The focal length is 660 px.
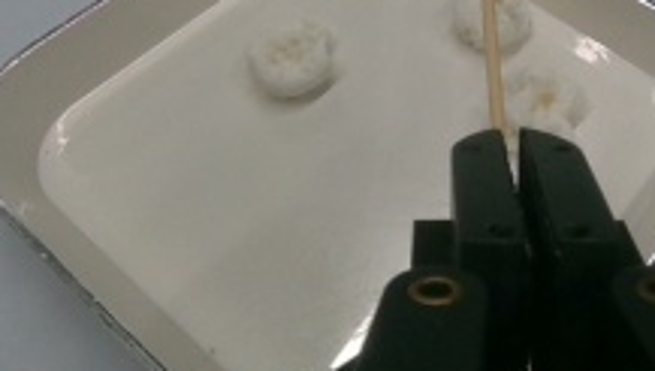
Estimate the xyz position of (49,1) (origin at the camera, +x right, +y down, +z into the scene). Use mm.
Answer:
(-81, -56, 210)

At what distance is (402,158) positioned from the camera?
171 millimetres

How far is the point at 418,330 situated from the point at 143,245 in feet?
0.375

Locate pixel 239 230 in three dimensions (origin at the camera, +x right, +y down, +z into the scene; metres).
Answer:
(-0.020, 0.011, 0.166)

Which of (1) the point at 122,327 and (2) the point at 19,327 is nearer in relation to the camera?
(1) the point at 122,327

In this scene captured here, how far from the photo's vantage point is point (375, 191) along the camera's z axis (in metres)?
0.167

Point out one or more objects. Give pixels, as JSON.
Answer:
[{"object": "thin wooden skewer", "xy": [493, 46]}]

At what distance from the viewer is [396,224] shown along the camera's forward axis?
0.162 meters

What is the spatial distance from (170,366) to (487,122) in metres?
0.097

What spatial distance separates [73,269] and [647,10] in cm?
15.6

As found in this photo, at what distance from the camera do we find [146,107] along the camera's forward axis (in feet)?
0.610

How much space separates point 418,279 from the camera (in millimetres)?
73

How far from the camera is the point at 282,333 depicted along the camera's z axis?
0.501 feet

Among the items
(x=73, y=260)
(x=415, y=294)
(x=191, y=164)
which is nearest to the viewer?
(x=415, y=294)

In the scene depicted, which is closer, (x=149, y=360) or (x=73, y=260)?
(x=149, y=360)

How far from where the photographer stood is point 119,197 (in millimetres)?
173

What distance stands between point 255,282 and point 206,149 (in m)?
0.040

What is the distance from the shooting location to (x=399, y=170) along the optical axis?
169 millimetres
